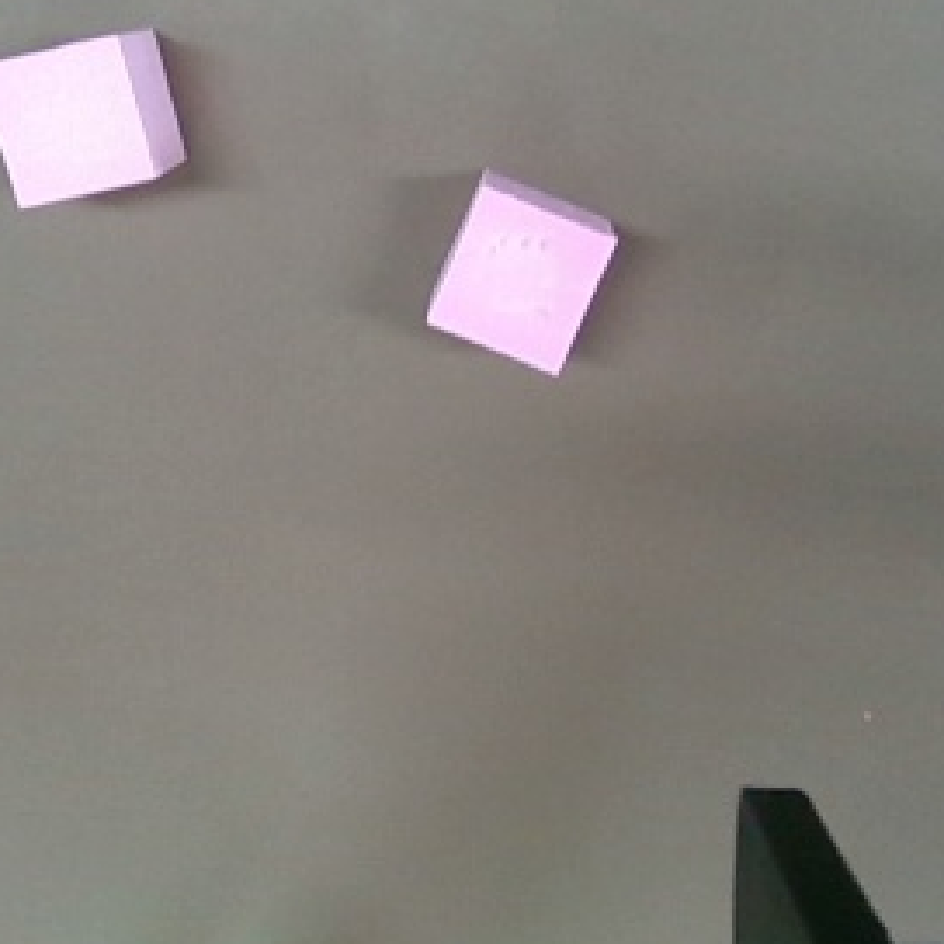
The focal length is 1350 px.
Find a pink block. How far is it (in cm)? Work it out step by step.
Pixel: (85, 119)
Edge pixels: (65, 47), (101, 188)
Apparent size = sqrt((101 - 65)^2 + (188 - 47)^2) = 146 px
Actual size: about 5.8 cm
Distance from the camera = focal length * actual size / apparent size = 1350 * 5.8 / 146 = 53.6 cm
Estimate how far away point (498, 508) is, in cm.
64.5
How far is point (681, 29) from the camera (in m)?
0.582
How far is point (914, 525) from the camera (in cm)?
63.4
